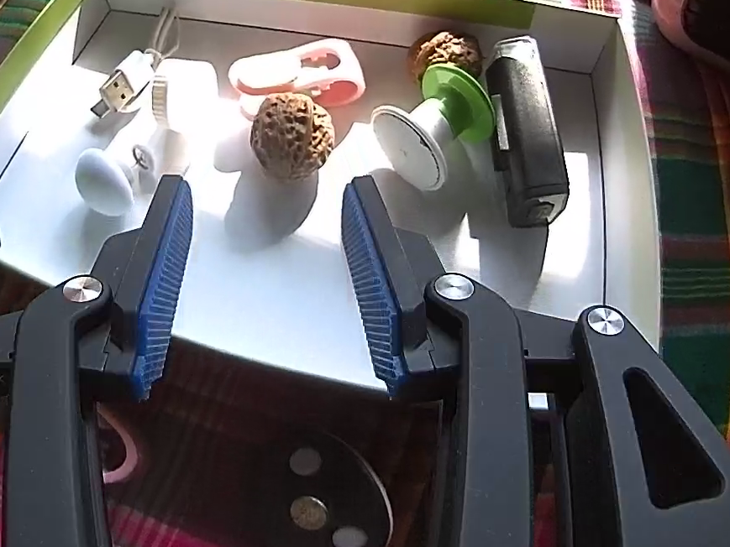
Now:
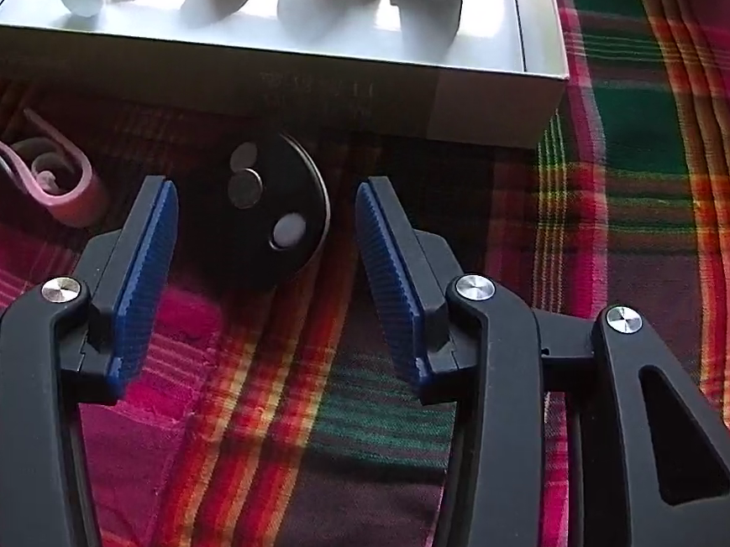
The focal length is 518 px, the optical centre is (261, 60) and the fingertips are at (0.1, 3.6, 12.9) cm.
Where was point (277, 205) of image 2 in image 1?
[338, 518]
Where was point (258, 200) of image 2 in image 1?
[322, 524]
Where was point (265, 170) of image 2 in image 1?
[326, 487]
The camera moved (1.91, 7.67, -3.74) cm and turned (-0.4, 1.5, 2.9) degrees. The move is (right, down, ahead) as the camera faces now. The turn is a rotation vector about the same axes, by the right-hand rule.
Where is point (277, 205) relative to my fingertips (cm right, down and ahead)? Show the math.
Same point in image 1: (338, 518)
Lens distortion: too large to triangulate
Estimated depth: about 12.8 cm
Right of the camera = (x - centre x) * depth / focal length = (277 - 261) * 12.8 / 518 = 0.4 cm
Down from the camera = (y - centre y) * depth / focal length = (205 - 60) * 12.8 / 518 = 3.6 cm
From the fingertips = (right, down, depth) - fingertips = (0.4, 3.6, 12.8) - (0.1, 3.6, 12.9) = (0.3, 0.0, -0.1) cm
Would closing now pinch that exact spot? yes
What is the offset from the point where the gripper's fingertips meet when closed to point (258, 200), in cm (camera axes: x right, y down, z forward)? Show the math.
Same point in image 1: (322, 524)
Lens distortion: too large to triangulate
Estimated depth: about 12.8 cm
Right of the camera = (x - centre x) * depth / focal length = (258 - 261) * 12.8 / 518 = -0.1 cm
Down from the camera = (y - centre y) * depth / focal length = (200 - 60) * 12.8 / 518 = 3.5 cm
From the fingertips = (right, down, depth) - fingertips = (-0.1, 3.5, 12.8) - (0.1, 3.6, 12.9) = (-0.2, -0.1, -0.1) cm
Would closing now pinch that exact spot? yes
